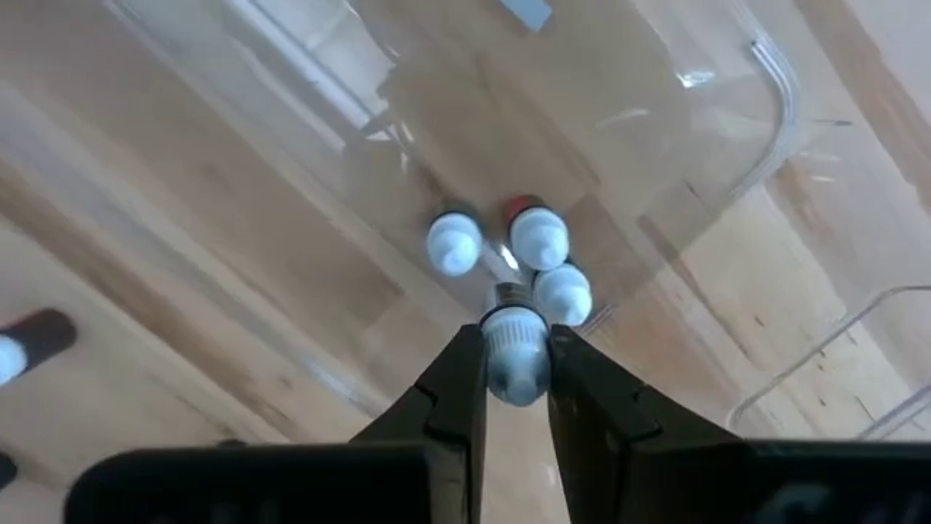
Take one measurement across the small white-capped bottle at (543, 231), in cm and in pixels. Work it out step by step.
True size ≈ 1.9 cm
Edge pixels: (508, 237), (567, 227)
Apparent size = sqrt((567 - 508)^2 + (237 - 227)^2) = 60 px
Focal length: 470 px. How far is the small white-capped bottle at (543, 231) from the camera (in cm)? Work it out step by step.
Depth = focal length * true size / apparent size = 470 * 1.9 / 60 = 14.9 cm
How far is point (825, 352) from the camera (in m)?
0.208
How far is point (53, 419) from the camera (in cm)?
20.6
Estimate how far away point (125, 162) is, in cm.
17.4
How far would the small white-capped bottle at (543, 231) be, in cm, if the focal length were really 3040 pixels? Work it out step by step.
Depth = focal length * true size / apparent size = 3040 * 1.9 / 60 = 96.3 cm
